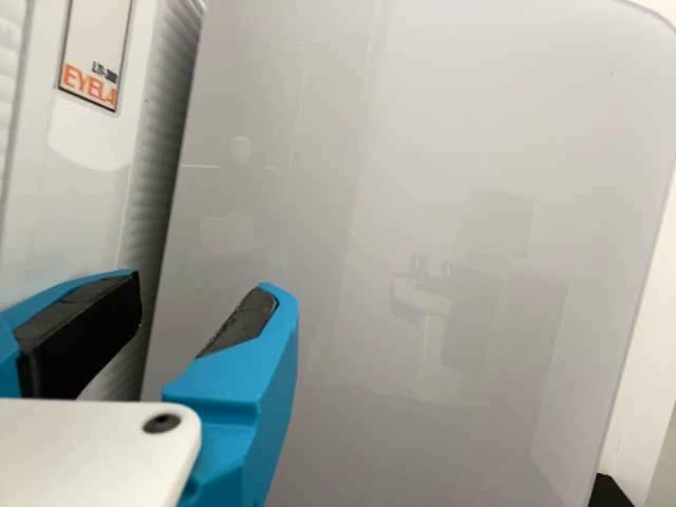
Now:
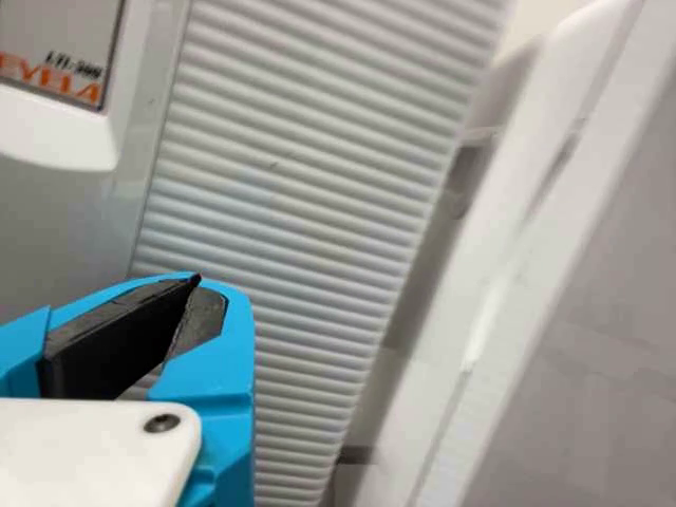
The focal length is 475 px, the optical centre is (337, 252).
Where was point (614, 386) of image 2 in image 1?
[225, 183]
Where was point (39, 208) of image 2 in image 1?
out of view
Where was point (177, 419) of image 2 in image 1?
on the gripper
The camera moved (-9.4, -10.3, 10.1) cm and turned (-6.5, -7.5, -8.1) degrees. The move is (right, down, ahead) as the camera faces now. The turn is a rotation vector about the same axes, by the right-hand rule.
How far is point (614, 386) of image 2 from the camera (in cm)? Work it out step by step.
In image 1: (225, 183)
Lens distortion: small
With the camera's turn undone = (225, 183) rotated by (6.5, 7.5, 8.1) degrees = (302, 118)
Parallax in x = 302 - 614 = -312 px
Pixels from centre = 302 - 337 = -35 px
Depth = (focal length · move right - pixels from centre · move ahead) / parallax = (475 · (-9.4) - (-35) · 10.1) / (-312) = (-4465 - (-353.5)) / (-312) = -4111.5 / (-312) = 13.2 cm
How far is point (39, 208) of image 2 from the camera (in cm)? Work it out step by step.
In image 1: out of view, so can't triangulate
Estimated depth ≈ 17.4 cm
